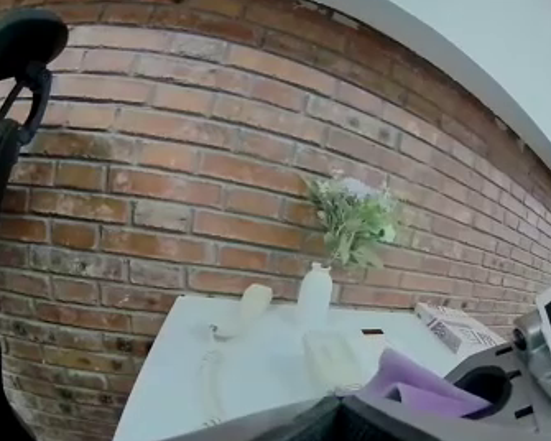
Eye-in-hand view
[request] From the camera, how far is the surface at 191,292? Answer in centimeters. Answer in JSON.
[reply] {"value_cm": 52.5}
[request] From the camera, how far is the phone seen at 342,354? Answer in centimeters. Answer in JSON.
[reply] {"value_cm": 26.0}
[request] From the camera, how far is the surface at 540,267? Answer in centimeters. Answer in JSON.
[reply] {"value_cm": 77.2}
[request] From the camera, how far is the surface at 280,206? Answer in centimeters. Answer in JSON.
[reply] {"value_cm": 54.5}
[request] From the camera, how far is the surface at 148,255? Answer in centimeters. Answer in JSON.
[reply] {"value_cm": 50.6}
[request] From the camera, how far is the surface at 482,344? Answer in centimeters. Answer in JSON.
[reply] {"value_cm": 37.2}
